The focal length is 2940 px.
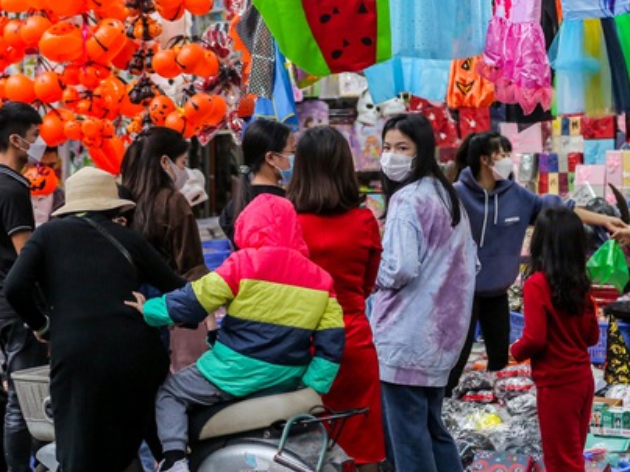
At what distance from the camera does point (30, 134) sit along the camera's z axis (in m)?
16.7

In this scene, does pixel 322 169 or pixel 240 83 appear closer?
pixel 322 169

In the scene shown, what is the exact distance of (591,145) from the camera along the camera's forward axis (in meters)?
23.1

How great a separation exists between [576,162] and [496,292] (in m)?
7.07

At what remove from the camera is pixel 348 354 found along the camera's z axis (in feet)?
44.3

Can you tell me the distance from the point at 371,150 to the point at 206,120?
11.6ft

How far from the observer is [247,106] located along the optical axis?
2216 centimetres

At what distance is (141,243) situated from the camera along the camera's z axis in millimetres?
12362

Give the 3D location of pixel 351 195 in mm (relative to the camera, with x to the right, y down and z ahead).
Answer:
(171, -189, 13714)

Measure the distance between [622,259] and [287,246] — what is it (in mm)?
7731

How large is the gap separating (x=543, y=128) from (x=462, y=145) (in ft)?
20.9

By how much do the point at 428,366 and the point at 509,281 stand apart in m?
2.58

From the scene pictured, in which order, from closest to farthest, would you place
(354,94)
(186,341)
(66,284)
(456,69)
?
(66,284)
(186,341)
(456,69)
(354,94)

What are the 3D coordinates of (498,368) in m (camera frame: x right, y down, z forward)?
(1.05, 0.76, 16.81)

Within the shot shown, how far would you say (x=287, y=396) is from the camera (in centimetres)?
1228

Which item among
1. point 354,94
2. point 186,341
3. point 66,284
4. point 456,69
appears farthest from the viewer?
point 354,94

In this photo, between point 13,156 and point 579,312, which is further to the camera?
point 13,156

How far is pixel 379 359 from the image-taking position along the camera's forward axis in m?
14.2

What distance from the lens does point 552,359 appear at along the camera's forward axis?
13.7 metres

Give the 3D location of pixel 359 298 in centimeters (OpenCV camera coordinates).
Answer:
(21, 29, 1383)

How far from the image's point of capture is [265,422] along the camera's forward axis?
40.0ft

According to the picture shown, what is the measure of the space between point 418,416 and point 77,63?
7365 mm
